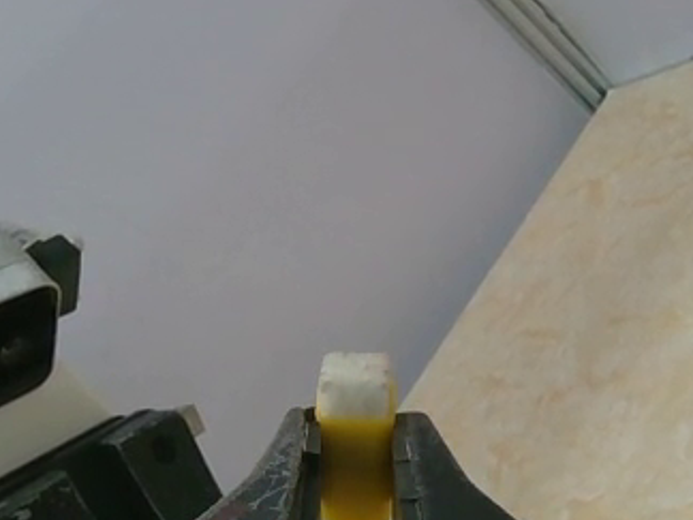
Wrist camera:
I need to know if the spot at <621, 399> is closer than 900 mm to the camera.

Yes.

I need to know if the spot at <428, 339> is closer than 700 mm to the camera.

No.

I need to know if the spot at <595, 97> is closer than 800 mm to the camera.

No.

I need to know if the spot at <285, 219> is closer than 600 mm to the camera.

No.

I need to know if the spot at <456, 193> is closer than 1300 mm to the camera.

Yes.

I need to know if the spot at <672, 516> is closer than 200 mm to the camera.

No.

